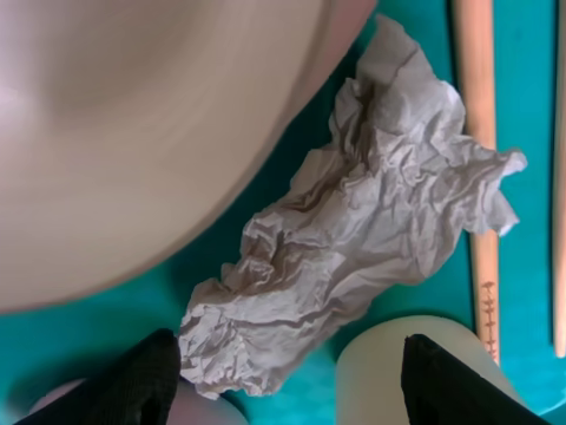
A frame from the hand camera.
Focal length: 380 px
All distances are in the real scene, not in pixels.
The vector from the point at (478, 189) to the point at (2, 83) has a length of 0.110 m.
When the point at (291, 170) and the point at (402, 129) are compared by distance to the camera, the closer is the point at (402, 129).
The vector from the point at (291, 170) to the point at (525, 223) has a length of 0.075 m.
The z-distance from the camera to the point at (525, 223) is 0.115 m.
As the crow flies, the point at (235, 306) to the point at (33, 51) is 0.075 m.
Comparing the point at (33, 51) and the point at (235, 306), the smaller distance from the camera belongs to the point at (33, 51).
